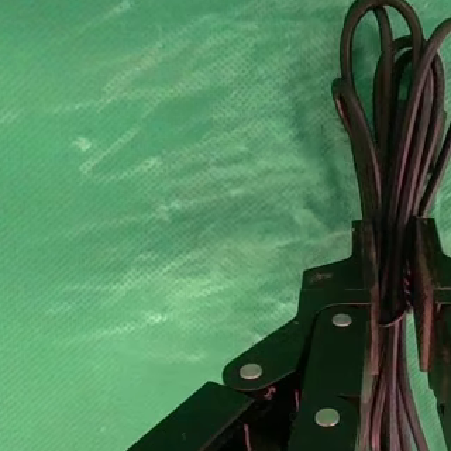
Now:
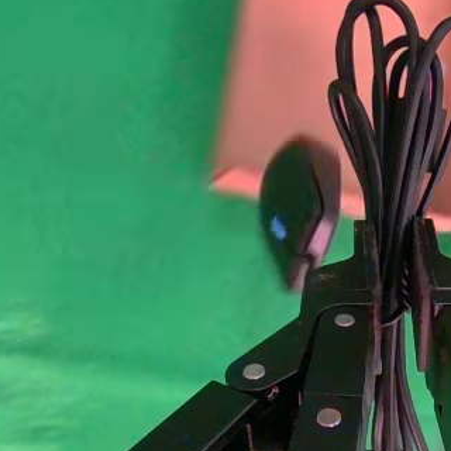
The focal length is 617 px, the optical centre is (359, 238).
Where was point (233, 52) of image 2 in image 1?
out of view
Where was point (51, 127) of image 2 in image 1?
out of view
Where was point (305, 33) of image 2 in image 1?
out of view
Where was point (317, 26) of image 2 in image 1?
out of view
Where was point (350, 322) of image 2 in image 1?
on the gripper
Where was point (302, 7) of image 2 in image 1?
out of view
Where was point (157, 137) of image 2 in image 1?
out of view
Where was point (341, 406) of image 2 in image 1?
on the gripper
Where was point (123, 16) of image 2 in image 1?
out of view
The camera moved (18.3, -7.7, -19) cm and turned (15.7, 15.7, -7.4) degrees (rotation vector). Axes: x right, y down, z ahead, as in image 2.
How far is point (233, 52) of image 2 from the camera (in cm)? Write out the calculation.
Same point in image 1: out of view, so can't triangulate
Depth by eye ≈ 42.3 cm
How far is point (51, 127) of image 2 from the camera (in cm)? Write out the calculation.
Same point in image 1: out of view, so can't triangulate
Depth by eye ≈ 37.8 cm
